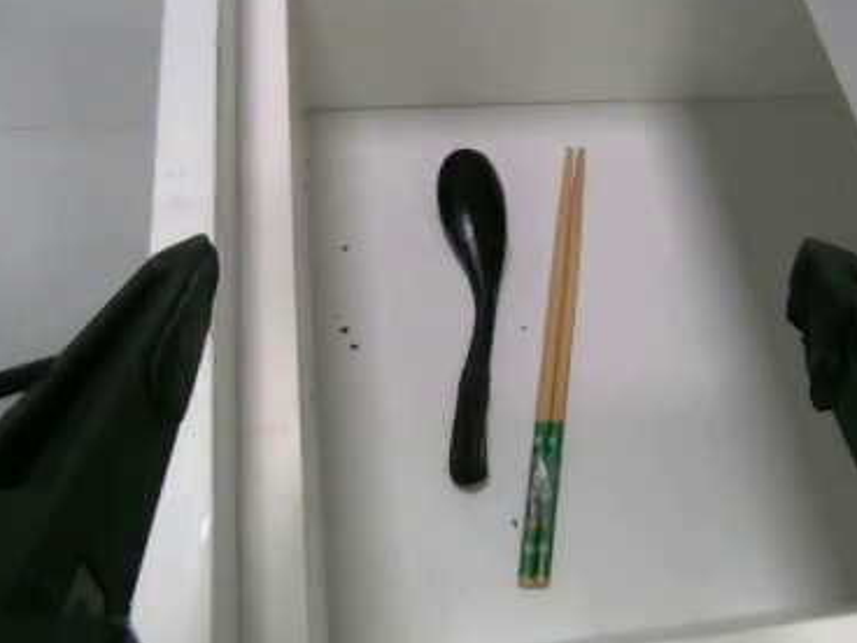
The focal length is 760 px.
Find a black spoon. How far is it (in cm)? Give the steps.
Position in the image: (471, 196)
Edges: (471, 150), (471, 485)
Size in pixels = 485 − 150 = 335 px
Actual size ≈ 17.1 cm
Distance = focal length × actual size / size in pixels = 760 × 17.1 / 335 = 38.8 cm
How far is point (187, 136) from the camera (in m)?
0.21
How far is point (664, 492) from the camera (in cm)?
34.2
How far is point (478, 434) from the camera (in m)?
0.34
